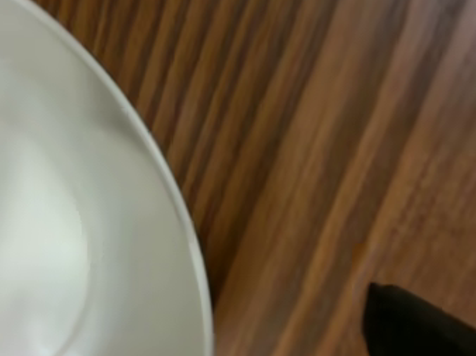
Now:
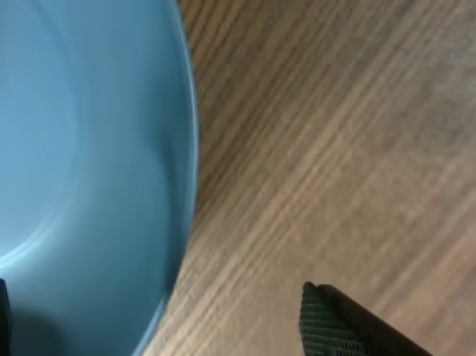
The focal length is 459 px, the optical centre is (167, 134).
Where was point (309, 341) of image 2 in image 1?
on the gripper
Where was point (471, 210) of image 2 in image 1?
out of view
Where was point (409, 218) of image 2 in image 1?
out of view
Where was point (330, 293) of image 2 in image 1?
on the gripper
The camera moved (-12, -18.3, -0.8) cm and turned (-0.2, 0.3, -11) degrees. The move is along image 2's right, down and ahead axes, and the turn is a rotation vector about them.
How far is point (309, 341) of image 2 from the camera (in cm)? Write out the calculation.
Match in image 1: it moves with the camera, so can't triangulate
Depth by eye ≈ 9.2 cm
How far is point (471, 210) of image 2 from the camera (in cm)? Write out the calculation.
Match in image 1: out of view, so can't triangulate
Depth by eye ≈ 13.3 cm
